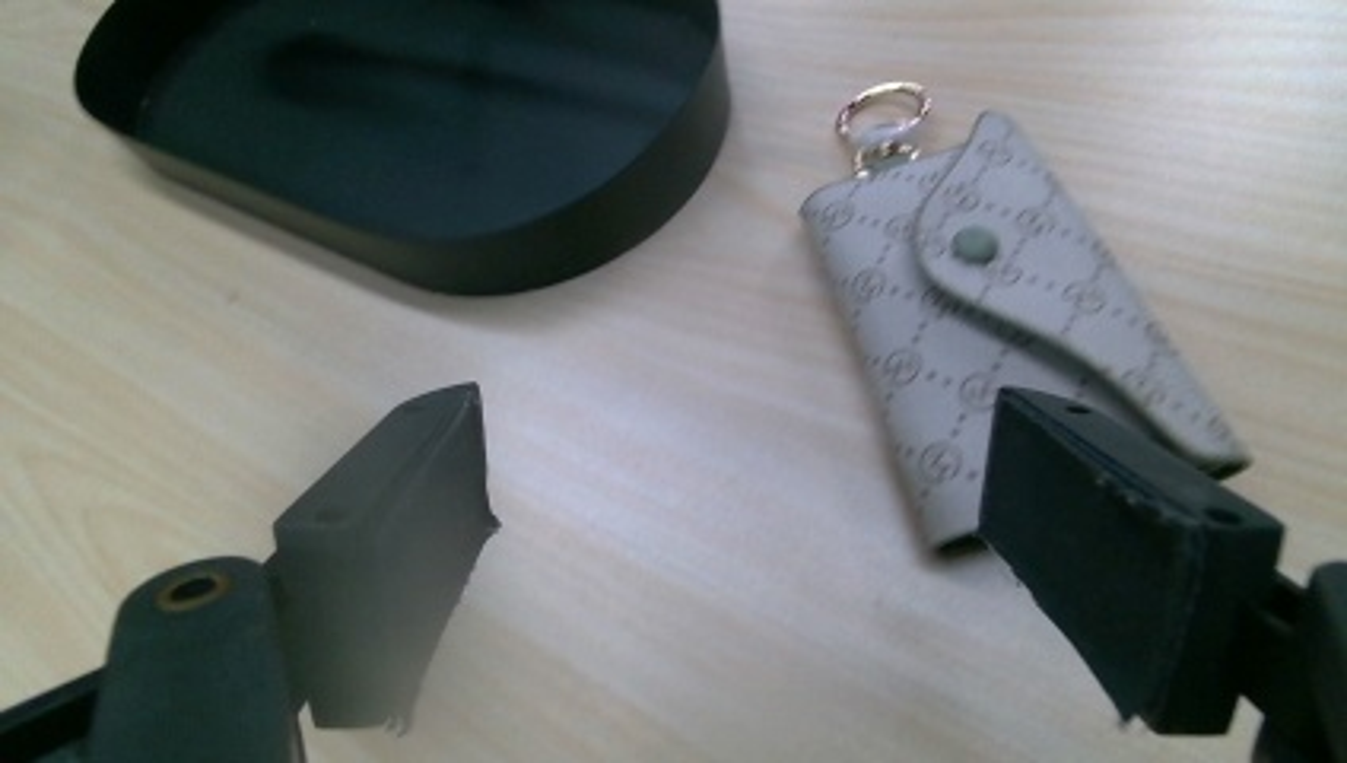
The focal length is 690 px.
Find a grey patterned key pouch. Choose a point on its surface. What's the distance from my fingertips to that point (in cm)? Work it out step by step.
Where the fingertips would meet: at (727, 421), depth ≈ 11.2 cm
Grey patterned key pouch: at (983, 335), depth ≈ 15.8 cm
Forward = object depth - fingertip depth = 15.8 - 11.2 = 4.6 cm
Right of the fingertips ≈ 6.3 cm
Down from the fingertips ≈ -1.7 cm
Distance = sqrt(forward^2 + right^2 + down^2) = sqrt(4.6^2 + 6.3^2 + (-1.7)^2) = 8.0 cm
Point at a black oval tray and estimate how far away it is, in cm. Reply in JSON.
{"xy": [478, 240], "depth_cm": 19.7}
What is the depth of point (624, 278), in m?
0.215
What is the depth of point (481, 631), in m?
0.172
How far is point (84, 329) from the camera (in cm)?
25.3
